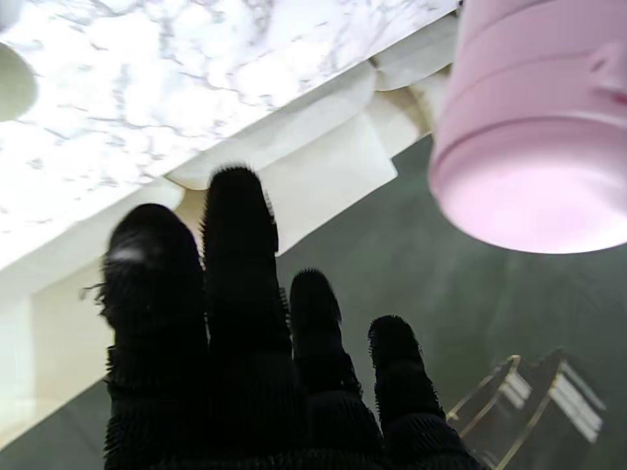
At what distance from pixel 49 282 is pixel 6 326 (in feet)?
0.227

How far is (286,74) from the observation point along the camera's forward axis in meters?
0.421

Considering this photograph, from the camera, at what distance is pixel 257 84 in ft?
1.315

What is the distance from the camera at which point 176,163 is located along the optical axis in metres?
0.454

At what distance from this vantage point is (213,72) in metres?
0.330

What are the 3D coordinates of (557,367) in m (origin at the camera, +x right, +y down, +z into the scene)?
(0.517, 0.280, 0.710)

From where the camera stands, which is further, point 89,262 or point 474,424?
point 474,424

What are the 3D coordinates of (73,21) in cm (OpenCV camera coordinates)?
(-13.0, -11.6, 20.3)

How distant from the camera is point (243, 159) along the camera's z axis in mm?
621

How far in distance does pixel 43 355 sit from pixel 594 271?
107.4cm

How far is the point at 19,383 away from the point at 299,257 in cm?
41.5

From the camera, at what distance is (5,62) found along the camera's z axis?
0.155 m

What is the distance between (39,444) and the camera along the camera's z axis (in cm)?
46.5

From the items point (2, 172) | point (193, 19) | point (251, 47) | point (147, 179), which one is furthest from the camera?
point (147, 179)

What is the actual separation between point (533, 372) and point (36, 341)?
85.6cm

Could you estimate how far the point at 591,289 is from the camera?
2.578 feet

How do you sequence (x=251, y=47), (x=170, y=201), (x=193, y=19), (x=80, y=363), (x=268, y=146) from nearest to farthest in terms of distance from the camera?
(x=193, y=19), (x=251, y=47), (x=80, y=363), (x=170, y=201), (x=268, y=146)

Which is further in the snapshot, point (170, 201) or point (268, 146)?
point (268, 146)

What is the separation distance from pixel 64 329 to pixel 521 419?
0.793 metres

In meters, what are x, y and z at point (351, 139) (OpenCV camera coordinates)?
(0.075, -0.187, 0.697)

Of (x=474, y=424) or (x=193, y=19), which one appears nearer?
(x=193, y=19)

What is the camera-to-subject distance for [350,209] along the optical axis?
691mm

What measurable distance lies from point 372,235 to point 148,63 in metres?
0.505
